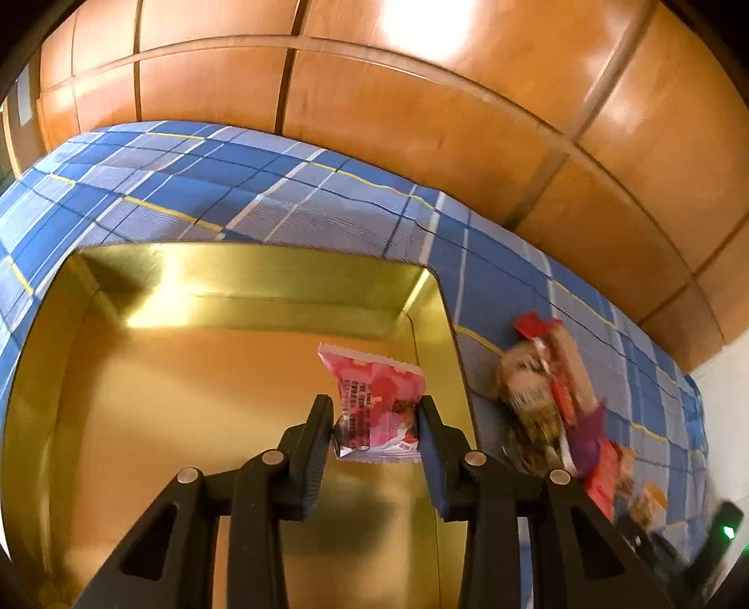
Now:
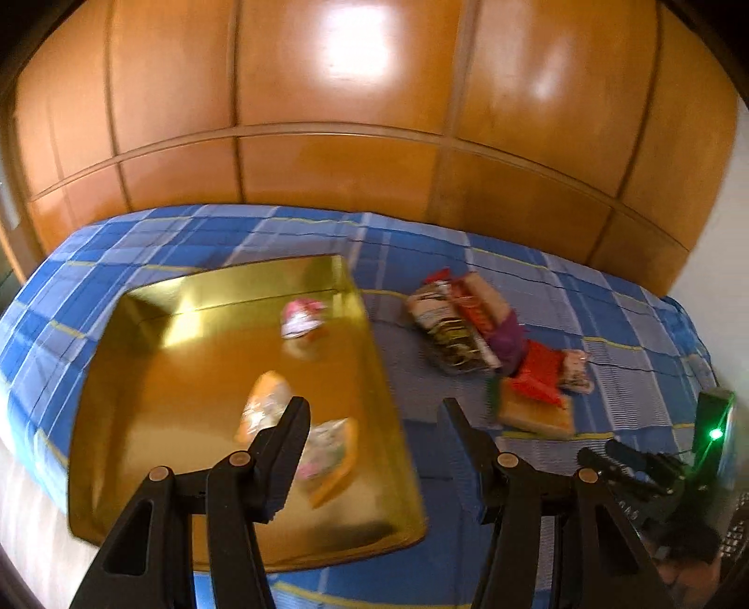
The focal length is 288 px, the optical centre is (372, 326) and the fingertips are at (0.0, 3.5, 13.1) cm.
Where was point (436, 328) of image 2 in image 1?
[531, 419]
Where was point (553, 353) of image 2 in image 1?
[613, 452]
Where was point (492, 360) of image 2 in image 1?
[568, 461]
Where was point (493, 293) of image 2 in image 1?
[580, 364]
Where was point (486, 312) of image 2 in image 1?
[571, 391]
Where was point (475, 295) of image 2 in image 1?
[563, 363]
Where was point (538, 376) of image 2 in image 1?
[602, 487]
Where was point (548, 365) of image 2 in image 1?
[610, 471]
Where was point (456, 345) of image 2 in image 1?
[546, 446]
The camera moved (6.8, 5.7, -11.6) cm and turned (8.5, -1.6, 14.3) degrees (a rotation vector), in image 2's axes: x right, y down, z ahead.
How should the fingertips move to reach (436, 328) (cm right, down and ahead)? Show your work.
Same point in image 1: (531, 419)
Lens distortion: too large to triangulate
Depth by eye: about 27.8 cm
Right of the camera = (x - centre x) * depth / focal length = (436 - 372) * 27.8 / 288 = 6.2 cm
Down from the camera = (y - centre y) * depth / focal length = (328 - 326) * 27.8 / 288 = 0.2 cm
From the fingertips = (right, down, depth) - fingertips = (6.2, 0.2, 27.8) - (0.0, 3.5, 13.1) = (6.2, -3.3, 14.7) cm
Would the fingertips close on that exact spot? no
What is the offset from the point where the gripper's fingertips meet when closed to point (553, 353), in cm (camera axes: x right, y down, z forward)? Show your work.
Same point in image 1: (613, 452)
Lens distortion: too large to triangulate
Depth by eye: about 28.5 cm
Right of the camera: about 20.9 cm
Down from the camera: about 3.2 cm
From the fingertips = (right, down, depth) - fingertips = (20.9, 3.2, 28.5) - (0.0, 3.5, 13.1) = (20.9, -0.3, 15.4) cm
Would the fingertips close on that exact spot? no
